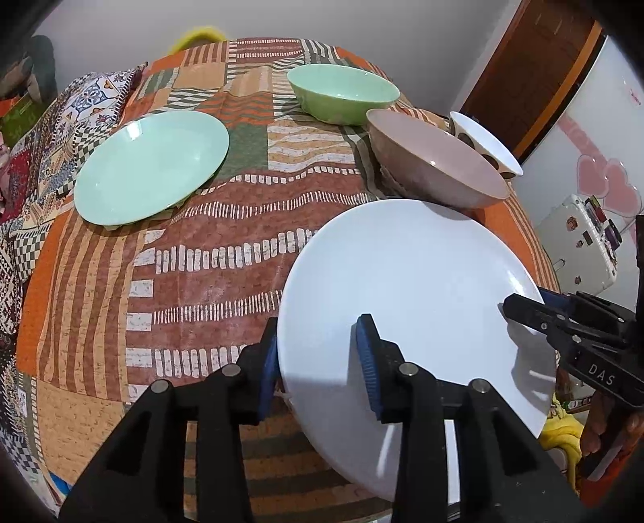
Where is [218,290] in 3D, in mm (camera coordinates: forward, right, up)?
(148, -67, -19)

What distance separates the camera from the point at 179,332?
13.1 centimetres

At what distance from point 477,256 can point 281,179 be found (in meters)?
0.171

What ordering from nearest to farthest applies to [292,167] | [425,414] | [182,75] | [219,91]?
1. [425,414]
2. [292,167]
3. [219,91]
4. [182,75]

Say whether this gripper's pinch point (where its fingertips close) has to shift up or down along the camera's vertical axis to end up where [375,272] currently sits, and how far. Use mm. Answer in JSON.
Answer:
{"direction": "up", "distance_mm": 27}

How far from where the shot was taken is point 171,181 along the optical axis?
0.190 metres

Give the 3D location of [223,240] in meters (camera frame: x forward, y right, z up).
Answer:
(0.164, -0.070, 0.014)

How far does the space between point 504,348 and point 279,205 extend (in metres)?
0.199

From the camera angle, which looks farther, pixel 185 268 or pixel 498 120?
pixel 498 120

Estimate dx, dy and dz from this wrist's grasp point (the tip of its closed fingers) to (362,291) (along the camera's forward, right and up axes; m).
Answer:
(0.004, 0.022, 0.018)

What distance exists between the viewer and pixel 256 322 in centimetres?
14.2

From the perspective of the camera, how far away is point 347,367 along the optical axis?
0.356 ft

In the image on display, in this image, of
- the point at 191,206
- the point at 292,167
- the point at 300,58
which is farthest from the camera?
the point at 300,58

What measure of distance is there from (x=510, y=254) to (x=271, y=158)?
0.226 metres

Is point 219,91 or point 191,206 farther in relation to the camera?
point 219,91

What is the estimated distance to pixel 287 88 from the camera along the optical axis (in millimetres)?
337

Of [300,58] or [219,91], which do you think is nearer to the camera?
[219,91]

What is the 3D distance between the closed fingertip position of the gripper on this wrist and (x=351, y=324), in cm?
1.7

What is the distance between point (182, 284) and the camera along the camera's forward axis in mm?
144

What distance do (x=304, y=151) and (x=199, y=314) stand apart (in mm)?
174

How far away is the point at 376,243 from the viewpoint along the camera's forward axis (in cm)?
14.9

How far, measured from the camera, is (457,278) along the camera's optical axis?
0.512 ft

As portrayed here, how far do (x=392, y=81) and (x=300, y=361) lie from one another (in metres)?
1.971

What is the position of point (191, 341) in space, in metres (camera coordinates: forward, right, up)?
(0.131, -0.081, -0.050)

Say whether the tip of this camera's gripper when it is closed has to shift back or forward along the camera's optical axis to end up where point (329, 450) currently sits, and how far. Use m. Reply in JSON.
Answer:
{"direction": "back", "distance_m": 0.050}

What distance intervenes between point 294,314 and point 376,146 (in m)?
0.151

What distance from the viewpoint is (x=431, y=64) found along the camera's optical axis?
131.2 centimetres
